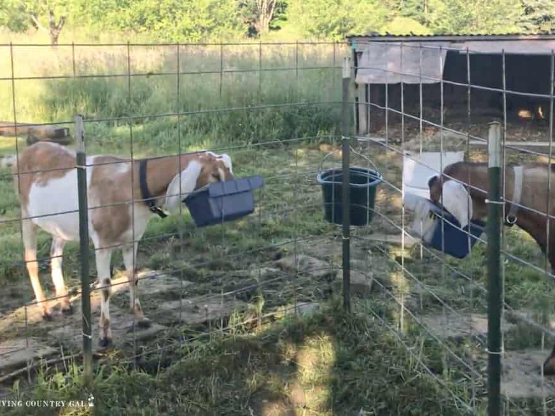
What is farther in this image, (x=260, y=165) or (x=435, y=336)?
(x=260, y=165)

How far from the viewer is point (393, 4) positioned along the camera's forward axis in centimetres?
4614

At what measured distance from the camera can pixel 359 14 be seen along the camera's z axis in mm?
40411

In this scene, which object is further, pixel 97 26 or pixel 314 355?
pixel 97 26

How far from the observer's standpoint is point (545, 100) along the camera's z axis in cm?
1348

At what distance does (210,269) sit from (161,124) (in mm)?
6171

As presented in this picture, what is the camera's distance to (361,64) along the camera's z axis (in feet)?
41.3

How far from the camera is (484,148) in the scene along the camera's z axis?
12159 millimetres

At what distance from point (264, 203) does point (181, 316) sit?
345 cm

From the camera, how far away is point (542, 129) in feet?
42.9

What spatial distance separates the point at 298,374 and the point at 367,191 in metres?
1.49

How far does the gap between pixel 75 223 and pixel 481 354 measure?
2.99 metres

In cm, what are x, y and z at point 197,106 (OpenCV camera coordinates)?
(-141, -180, 1286)

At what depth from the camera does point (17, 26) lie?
31377 mm

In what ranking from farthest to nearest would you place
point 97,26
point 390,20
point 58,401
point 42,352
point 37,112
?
point 390,20, point 97,26, point 37,112, point 42,352, point 58,401

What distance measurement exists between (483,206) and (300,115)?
8.47 m

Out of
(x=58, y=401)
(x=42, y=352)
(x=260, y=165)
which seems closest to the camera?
(x=58, y=401)

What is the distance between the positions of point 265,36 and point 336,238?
35.5 meters

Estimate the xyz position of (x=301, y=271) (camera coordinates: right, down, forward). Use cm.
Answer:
(21, 56, 642)

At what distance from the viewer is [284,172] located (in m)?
10.3

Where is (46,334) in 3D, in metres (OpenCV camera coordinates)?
(-1.63, 0.90, 5.13)

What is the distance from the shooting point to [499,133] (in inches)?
122

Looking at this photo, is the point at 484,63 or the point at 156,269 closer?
the point at 156,269
